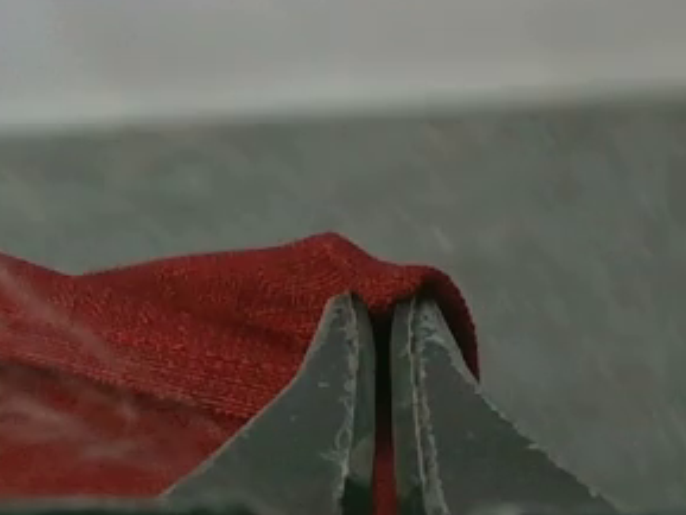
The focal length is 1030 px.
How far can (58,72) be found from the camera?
2.742 feet

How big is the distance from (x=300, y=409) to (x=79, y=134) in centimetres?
76.2

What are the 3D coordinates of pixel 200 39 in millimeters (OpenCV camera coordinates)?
(-104, -162, 758)

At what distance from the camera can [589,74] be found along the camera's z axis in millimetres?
655

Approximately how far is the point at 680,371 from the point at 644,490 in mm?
66

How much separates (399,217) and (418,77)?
13.0 centimetres

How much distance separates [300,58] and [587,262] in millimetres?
289

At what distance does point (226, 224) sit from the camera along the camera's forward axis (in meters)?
0.68

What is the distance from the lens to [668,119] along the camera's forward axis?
606 millimetres

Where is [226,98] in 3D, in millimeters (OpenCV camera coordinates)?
(-86, -121, 776)

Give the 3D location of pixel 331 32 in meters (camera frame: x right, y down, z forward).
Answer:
(-0.007, -0.158, 0.710)

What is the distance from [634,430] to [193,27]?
0.45m

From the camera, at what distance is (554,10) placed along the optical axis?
63.8cm

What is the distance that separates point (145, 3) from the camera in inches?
29.68

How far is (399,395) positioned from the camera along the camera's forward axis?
108mm

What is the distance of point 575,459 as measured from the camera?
47.0 centimetres

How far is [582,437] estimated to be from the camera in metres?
0.48
